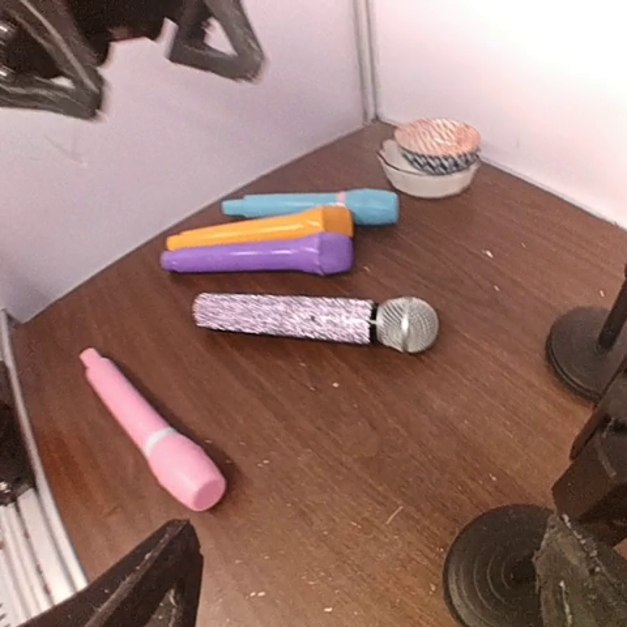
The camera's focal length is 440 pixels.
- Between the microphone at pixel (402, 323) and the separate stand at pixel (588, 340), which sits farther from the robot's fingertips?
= separate stand
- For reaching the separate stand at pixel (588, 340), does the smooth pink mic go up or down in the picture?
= up
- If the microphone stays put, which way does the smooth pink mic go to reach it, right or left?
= right
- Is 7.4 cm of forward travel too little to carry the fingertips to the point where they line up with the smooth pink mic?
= Yes
